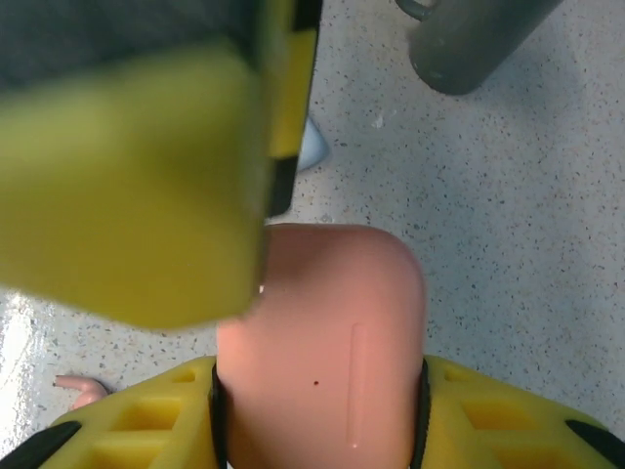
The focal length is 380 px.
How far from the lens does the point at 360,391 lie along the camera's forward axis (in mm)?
73

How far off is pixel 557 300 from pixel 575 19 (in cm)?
31.1

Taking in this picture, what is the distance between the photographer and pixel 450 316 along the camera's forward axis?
281mm

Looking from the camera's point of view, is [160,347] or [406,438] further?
[160,347]

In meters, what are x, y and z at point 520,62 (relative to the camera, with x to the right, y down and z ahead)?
(0.200, -0.171, 0.367)

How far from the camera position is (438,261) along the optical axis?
29.1 centimetres

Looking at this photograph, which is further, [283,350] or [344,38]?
[344,38]

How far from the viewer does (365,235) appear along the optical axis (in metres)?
0.077

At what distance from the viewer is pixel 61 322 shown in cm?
22.7

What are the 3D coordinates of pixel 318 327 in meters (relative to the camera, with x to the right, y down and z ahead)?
(0.001, 0.017, 0.072)

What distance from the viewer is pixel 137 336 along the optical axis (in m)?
0.234

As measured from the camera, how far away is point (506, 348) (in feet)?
0.930

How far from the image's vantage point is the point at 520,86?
14.13 inches

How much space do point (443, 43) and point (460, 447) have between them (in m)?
0.309

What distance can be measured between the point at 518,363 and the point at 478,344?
3.5 cm

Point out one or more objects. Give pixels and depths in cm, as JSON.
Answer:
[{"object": "pink case", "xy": [322, 313], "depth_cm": 7.2}]

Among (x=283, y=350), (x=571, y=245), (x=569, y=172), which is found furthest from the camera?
(x=569, y=172)

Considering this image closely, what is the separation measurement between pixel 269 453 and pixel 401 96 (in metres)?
0.311
